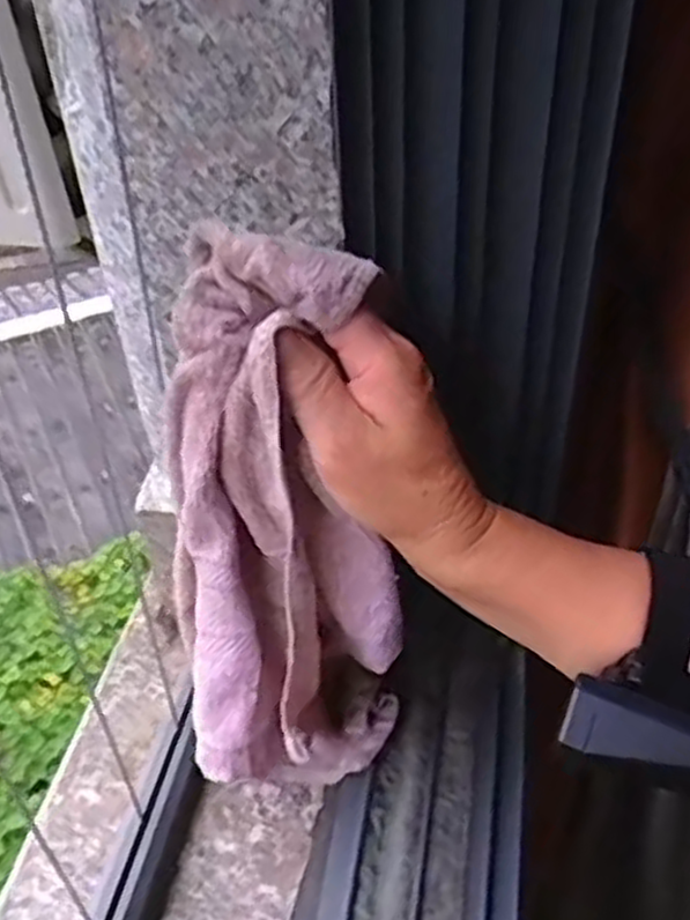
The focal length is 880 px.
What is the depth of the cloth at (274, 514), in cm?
37.0
